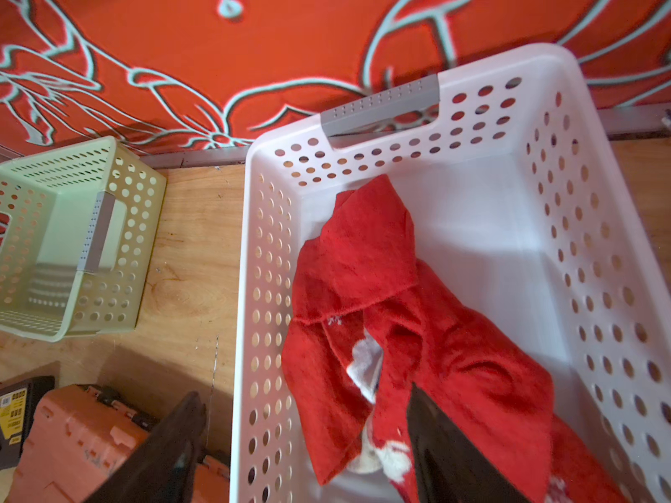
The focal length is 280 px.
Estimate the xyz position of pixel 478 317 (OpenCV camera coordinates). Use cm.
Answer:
(8.1, 3.6, 17.4)

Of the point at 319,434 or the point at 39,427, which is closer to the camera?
the point at 319,434

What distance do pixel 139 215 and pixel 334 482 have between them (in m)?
0.33

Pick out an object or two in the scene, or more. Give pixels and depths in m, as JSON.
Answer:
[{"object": "white basket", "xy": [478, 191], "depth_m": 0.242}]

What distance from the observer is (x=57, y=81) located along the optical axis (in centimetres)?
28.7

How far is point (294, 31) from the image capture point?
0.21 m

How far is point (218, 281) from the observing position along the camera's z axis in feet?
0.99

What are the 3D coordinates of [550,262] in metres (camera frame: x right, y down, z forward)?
(0.144, 0.007, 0.209)

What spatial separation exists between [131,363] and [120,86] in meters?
0.30

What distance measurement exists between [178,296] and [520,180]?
35.1cm

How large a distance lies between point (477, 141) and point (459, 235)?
2.73 inches

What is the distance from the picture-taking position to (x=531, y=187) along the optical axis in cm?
22.1

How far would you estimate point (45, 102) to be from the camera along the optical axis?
12.82 inches

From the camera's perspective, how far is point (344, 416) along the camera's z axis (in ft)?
0.63

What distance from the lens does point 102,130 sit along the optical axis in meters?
0.37

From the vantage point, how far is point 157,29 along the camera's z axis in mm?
218

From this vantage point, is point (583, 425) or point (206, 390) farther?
point (206, 390)

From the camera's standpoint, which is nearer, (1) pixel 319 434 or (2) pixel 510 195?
(1) pixel 319 434
